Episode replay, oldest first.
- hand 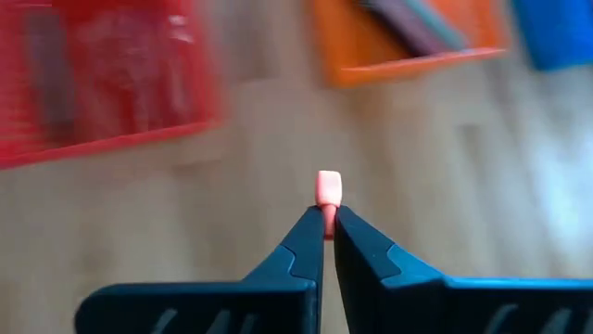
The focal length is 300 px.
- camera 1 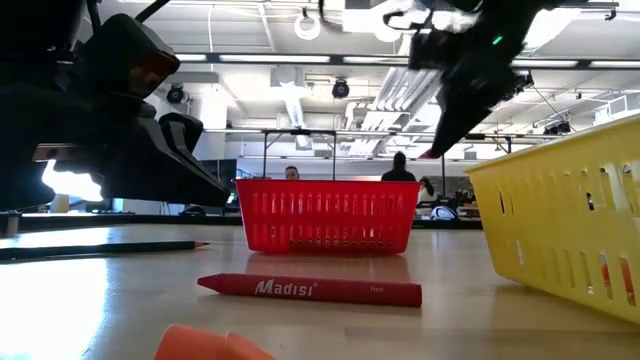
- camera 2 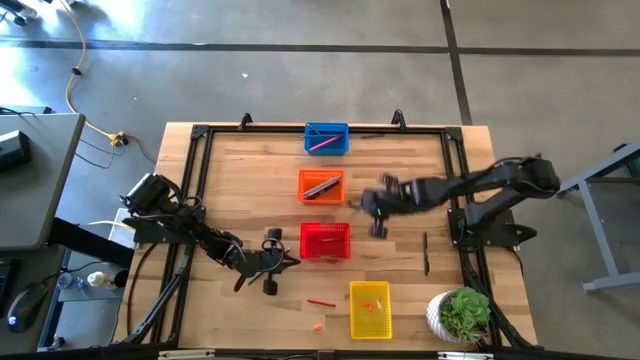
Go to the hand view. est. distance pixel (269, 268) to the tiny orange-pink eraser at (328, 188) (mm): 50
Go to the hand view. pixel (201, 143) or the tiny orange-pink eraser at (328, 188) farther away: pixel (201, 143)
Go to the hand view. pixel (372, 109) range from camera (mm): 229
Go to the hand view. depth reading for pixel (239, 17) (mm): 218
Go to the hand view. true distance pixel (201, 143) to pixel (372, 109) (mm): 127
